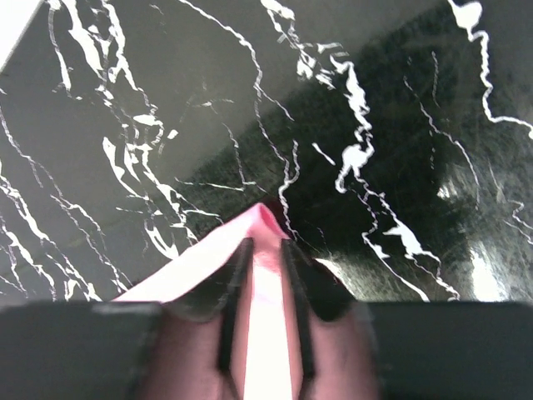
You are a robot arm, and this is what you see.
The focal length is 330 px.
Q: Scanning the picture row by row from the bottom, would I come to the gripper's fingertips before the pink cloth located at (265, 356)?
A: no
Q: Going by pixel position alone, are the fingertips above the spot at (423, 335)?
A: yes
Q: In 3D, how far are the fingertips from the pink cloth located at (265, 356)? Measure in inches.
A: 2.9 inches
